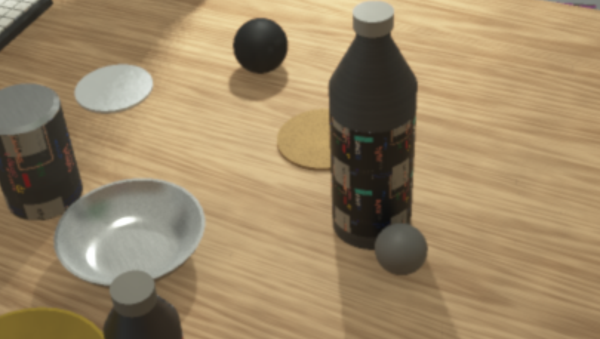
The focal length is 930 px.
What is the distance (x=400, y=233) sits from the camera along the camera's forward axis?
75.3cm

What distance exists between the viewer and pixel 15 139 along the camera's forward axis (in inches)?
30.57

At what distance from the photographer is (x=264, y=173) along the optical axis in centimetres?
88.1

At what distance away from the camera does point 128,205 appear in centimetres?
83.5

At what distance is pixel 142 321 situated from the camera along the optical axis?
60.3 cm

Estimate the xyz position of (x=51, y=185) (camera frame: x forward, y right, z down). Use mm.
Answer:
(819, -224, 15)

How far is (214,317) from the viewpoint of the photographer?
74.8 cm

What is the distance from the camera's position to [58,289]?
778mm

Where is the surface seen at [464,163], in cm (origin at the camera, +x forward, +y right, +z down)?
(87.9, 15.2, -0.5)

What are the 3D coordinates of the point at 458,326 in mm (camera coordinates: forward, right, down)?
(733, 123, 122)

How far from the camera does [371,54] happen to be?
0.692 metres

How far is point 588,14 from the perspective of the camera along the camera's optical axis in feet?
3.478
